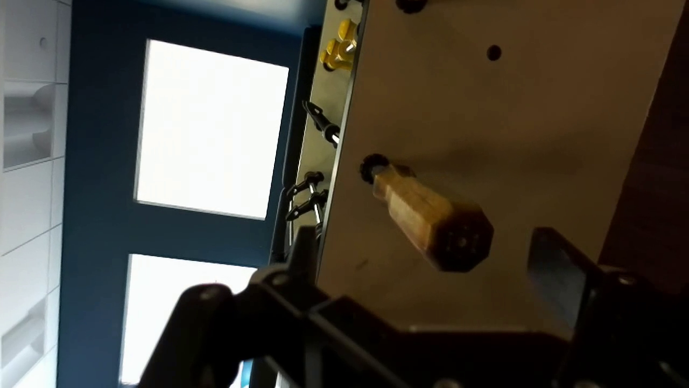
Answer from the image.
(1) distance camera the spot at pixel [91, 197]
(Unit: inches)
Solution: Estimated at 151.5 inches.
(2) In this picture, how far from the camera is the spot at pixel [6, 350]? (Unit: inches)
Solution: The depth is 128.6 inches.
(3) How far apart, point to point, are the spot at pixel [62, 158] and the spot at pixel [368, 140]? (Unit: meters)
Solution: That's roughly 4.264 meters.
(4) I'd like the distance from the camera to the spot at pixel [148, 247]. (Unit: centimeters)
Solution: 404.3 centimeters, roughly.
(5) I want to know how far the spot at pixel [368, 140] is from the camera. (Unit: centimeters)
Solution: Looks like 35.1 centimeters.
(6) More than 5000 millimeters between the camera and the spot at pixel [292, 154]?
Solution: no
